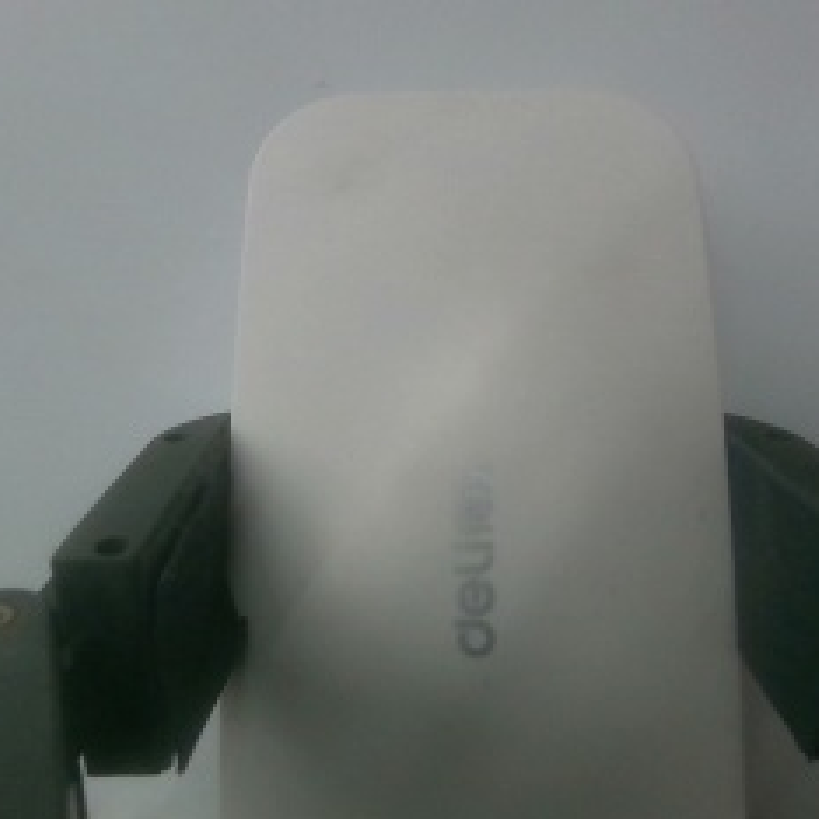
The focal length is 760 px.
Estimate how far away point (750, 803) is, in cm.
10.3
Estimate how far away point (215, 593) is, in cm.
8.5
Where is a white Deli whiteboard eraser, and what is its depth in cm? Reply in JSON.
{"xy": [484, 691], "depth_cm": 8.6}
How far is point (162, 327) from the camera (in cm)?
12.9
